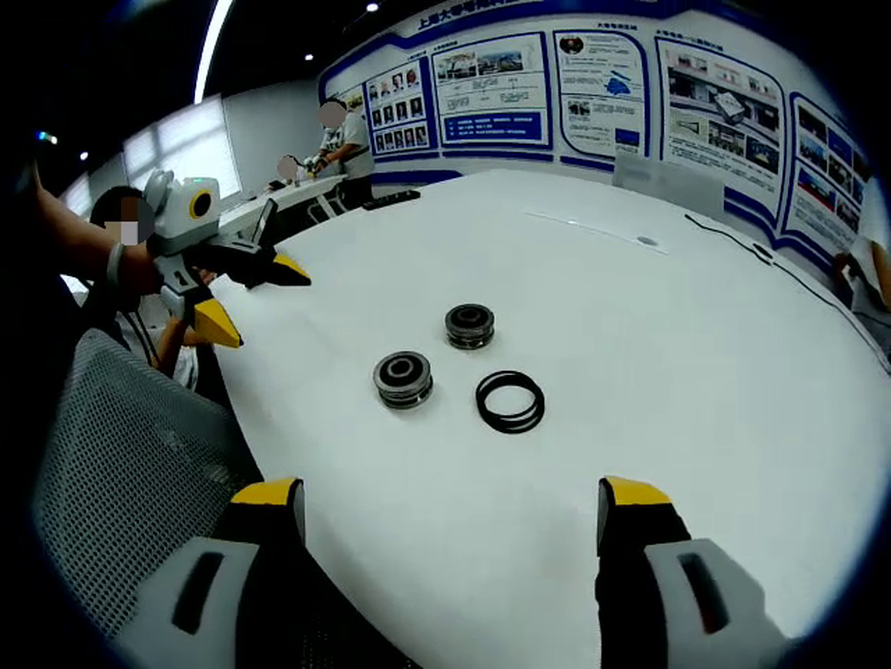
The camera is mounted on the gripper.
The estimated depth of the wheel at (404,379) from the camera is 20 centimetres.
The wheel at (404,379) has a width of 4 centimetres.
